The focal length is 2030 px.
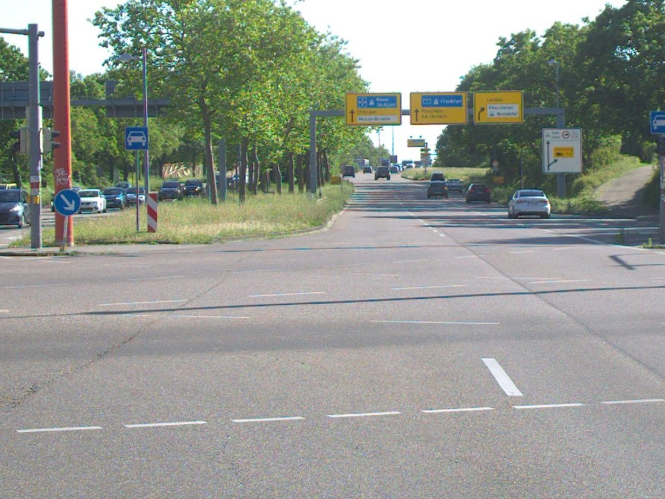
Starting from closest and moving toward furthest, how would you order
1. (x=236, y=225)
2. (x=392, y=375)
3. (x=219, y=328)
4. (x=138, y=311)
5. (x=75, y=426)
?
1. (x=75, y=426)
2. (x=392, y=375)
3. (x=219, y=328)
4. (x=138, y=311)
5. (x=236, y=225)

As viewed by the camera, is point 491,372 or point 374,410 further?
point 491,372

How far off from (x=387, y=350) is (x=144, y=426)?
5.94 meters

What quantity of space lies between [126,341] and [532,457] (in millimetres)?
8676

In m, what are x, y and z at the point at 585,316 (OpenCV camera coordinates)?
(2.92, 0.77, 23.42)

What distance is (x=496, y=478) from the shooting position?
10.9 metres

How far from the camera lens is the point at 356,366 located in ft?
56.8

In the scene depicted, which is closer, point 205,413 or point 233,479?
point 233,479

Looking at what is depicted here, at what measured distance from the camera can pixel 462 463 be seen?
11.6 meters

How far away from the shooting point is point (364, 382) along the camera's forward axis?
628 inches

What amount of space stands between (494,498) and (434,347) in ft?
29.7

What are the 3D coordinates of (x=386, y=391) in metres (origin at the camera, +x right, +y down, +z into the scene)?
(0.41, 1.06, 15.27)

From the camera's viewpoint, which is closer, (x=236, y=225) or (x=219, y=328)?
(x=219, y=328)

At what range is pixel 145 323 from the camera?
22251 mm

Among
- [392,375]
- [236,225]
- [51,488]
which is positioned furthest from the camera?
[236,225]

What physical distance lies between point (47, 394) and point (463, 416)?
3254 millimetres

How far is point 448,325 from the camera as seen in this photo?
22.1 m

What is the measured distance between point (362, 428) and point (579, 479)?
2625 millimetres

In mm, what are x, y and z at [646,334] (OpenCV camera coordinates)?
(3223, 872, 20817)

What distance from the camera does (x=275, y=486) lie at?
10.5 meters

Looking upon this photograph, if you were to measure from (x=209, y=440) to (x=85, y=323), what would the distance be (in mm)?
9828

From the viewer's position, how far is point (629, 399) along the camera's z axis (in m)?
14.8

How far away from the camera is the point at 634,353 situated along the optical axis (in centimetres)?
1856
